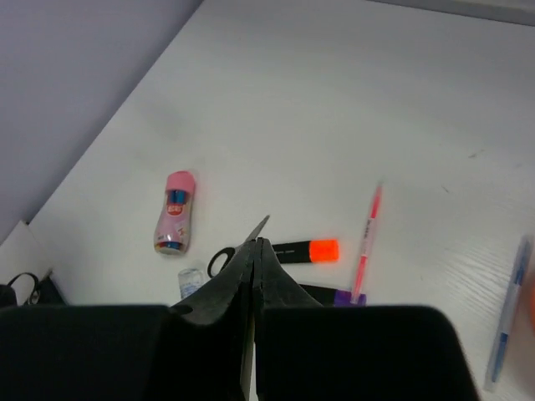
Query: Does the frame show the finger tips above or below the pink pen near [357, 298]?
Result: In the frame, the finger tips are above the pink pen near [357, 298].
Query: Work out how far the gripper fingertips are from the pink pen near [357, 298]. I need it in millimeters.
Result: About 251 millimeters from the pink pen near [357, 298].
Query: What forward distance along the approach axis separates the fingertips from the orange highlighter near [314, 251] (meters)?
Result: About 0.129 meters.
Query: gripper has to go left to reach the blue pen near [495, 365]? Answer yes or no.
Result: no
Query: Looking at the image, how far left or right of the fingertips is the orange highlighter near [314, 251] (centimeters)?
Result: Looks like 6.0 centimeters to the right.
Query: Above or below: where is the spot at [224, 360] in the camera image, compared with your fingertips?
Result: In the camera image, the spot at [224, 360] is below the fingertips.
